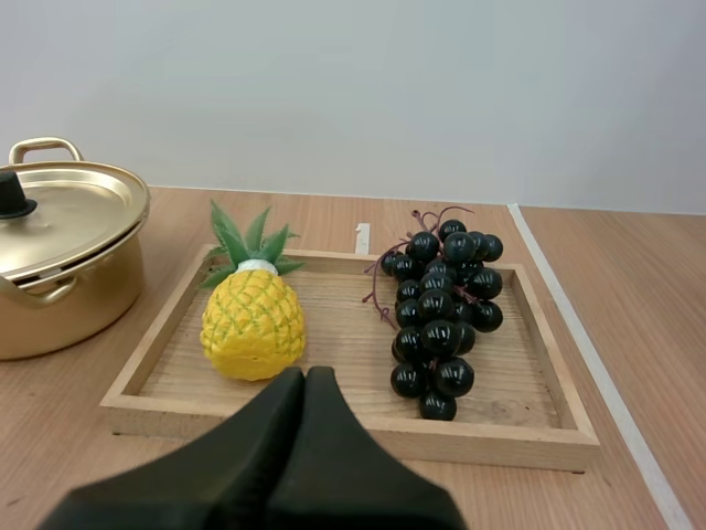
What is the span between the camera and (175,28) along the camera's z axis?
39.5 centimetres

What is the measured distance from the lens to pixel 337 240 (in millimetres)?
411

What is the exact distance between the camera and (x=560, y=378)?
25.1 cm

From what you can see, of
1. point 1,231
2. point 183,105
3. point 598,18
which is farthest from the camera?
point 183,105

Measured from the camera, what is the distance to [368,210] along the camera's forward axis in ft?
1.516

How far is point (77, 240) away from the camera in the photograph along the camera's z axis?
27.0 cm

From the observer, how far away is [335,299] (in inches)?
12.84

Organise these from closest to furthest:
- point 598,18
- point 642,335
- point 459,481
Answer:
point 459,481 < point 642,335 < point 598,18

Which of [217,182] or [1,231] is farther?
[217,182]

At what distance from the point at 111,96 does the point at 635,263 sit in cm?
53.9

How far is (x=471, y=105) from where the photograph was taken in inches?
16.62

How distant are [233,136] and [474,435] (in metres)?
0.378

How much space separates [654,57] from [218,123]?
0.422m

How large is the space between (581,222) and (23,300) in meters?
0.482

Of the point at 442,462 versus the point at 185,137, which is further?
the point at 185,137

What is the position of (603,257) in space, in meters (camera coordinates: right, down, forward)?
(0.232, -0.010, 0.400)

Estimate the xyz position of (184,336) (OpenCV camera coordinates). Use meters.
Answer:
(-0.117, 0.046, 0.291)

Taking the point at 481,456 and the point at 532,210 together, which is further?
the point at 532,210

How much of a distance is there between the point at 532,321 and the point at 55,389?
0.311 meters

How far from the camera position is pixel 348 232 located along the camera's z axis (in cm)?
42.3

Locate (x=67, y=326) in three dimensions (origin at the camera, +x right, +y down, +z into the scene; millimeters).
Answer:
(-186, 37, 274)

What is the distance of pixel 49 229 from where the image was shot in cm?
27.3

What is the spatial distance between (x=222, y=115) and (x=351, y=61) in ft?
0.473
